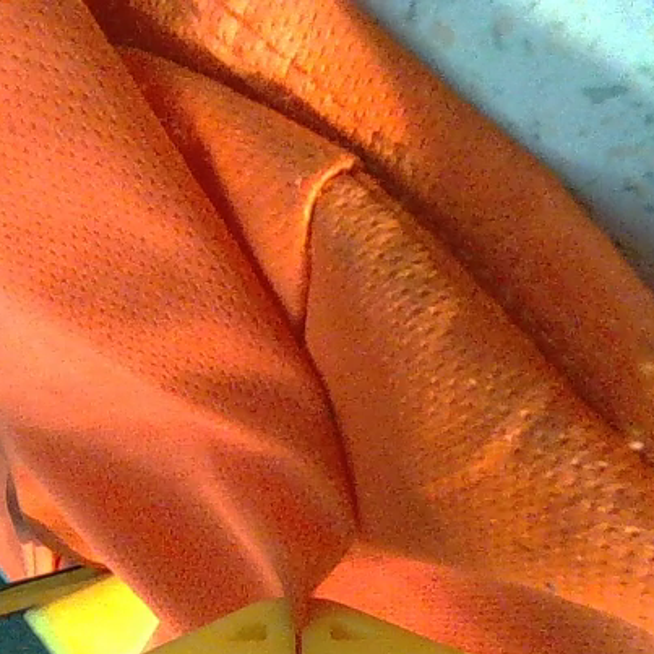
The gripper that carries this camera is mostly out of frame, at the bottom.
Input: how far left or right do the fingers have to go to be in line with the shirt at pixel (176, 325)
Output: For the shirt at pixel (176, 325): 1.6 cm to the left.
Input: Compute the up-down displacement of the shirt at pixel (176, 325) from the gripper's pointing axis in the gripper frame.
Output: Offset is 4.4 cm up.
